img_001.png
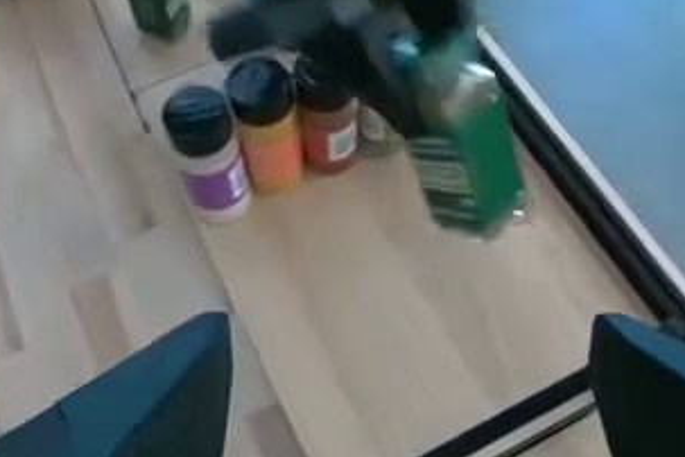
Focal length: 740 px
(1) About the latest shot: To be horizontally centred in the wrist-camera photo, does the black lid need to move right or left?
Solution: right
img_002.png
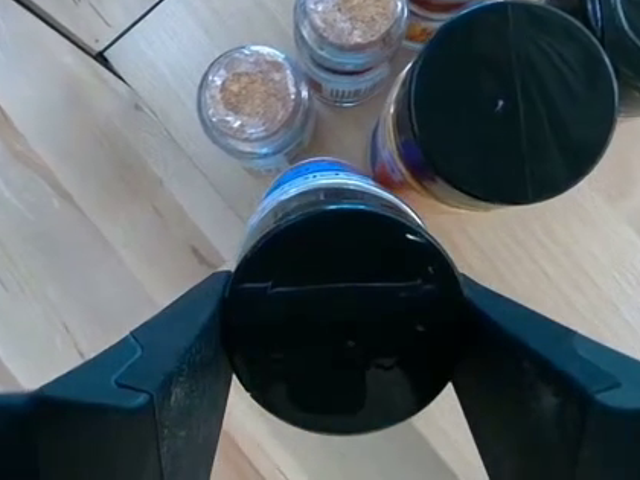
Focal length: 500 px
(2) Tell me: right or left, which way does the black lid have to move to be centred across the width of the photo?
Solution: left
